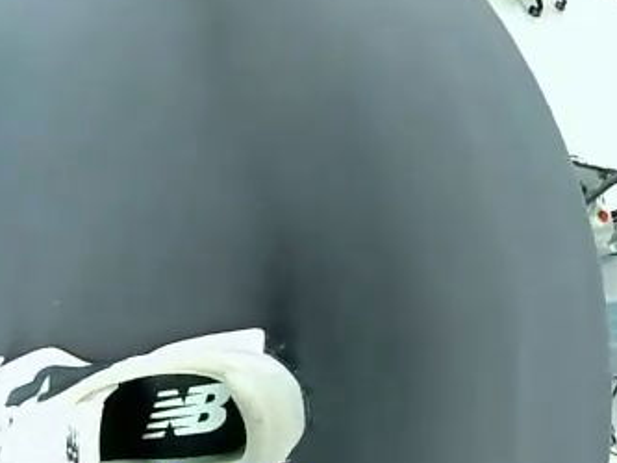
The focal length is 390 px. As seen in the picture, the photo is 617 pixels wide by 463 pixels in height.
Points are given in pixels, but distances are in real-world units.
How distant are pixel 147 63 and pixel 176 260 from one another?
0.187 metres

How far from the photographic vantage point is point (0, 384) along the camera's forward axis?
7.13 inches

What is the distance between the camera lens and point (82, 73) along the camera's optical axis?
0.988 feet

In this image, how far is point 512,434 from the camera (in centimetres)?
26.8

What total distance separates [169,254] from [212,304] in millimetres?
48

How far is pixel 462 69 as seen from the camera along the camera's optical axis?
355mm

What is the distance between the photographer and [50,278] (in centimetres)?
24.8

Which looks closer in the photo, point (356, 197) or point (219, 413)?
point (219, 413)

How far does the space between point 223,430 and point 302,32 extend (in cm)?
33.8

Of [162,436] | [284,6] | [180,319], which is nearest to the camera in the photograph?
[162,436]

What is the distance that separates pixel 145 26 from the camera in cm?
32.3

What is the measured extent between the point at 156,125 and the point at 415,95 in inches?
8.81

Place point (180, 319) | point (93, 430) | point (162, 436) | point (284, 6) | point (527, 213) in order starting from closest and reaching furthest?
point (93, 430) < point (162, 436) < point (180, 319) < point (527, 213) < point (284, 6)

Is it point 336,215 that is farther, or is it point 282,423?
point 336,215

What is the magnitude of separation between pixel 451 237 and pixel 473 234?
0.075 ft

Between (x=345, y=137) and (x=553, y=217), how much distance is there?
8.31 inches

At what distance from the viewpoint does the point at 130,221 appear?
0.881 ft

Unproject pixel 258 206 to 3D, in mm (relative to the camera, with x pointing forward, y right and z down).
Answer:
(284, -36, -18)

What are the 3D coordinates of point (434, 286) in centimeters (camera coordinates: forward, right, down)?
(28.8, 9.7, 3.7)

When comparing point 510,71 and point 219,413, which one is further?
point 510,71

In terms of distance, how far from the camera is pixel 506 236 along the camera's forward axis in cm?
31.0

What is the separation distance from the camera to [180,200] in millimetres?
278

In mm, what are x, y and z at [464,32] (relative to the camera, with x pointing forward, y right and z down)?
(374, 181, -228)
